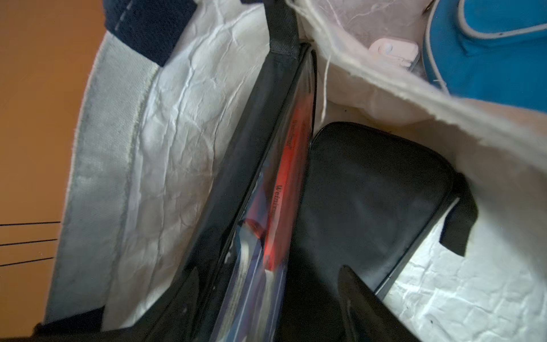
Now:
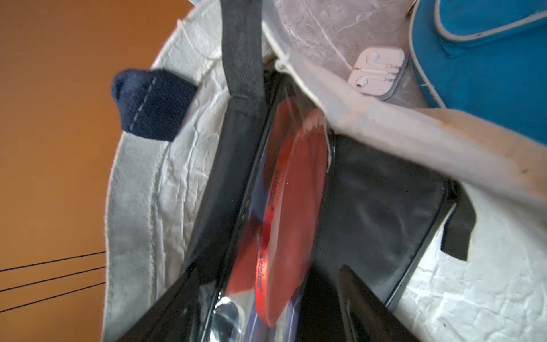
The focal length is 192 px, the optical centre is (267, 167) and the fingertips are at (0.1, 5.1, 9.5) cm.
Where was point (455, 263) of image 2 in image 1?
[450, 260]
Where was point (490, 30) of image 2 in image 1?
[513, 30]
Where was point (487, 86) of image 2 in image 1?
[499, 88]
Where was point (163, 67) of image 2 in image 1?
out of view
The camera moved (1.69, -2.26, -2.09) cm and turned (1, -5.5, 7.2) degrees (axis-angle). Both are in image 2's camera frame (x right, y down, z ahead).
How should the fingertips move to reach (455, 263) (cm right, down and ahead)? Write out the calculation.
Same point in image 1: (450, 260)
Lens distortion: small
Without the rotation = (450, 260) rotated by (-1, 5.5, -7.2) degrees = (503, 247)
Shift in x = 503 − 455 = 48 px
Pixels from centre = 503 − 267 = 236 px
Depth = (focal length × move right − pixels from centre × move ahead) / shift = (192 × 1.69 − 236 × (-2.09)) / 48 = (324.48 − (-493.24)) / 48 = 817.72 / 48 = 17.0 cm
Right of the camera ≈ 16.7 cm
Down from the camera ≈ 8.0 cm
From the fingertips = (right, down, depth) − fingertips = (16.7, 8.0, 17.0) − (0.1, 5.1, 9.5) = (16.6, 2.9, 7.5) cm
Is that point where the fingertips would close? no
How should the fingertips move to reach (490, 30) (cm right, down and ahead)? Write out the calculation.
Same point in image 1: (513, 30)
Lens distortion: small
Without the rotation = (513, 30) rotated by (-1, 5.5, -7.2) degrees = (541, -18)
Shift in x = 541 − 490 = 51 px
Pixels from centre = 541 − 267 = 274 px
Depth = (focal length × move right − pixels from centre × move ahead) / shift = (192 × 1.69 − 274 × (-2.09)) / 51 = (324.48 − (-572.66)) / 51 = 897.14 / 51 = 17.6 cm
Right of the camera ≈ 20.5 cm
Down from the camera ≈ -11.8 cm
From the fingertips = (right, down, depth) − fingertips = (20.5, -11.8, 17.6) − (0.1, 5.1, 9.5) = (20.4, -16.9, 8.1) cm
Is that point where the fingertips would close? no
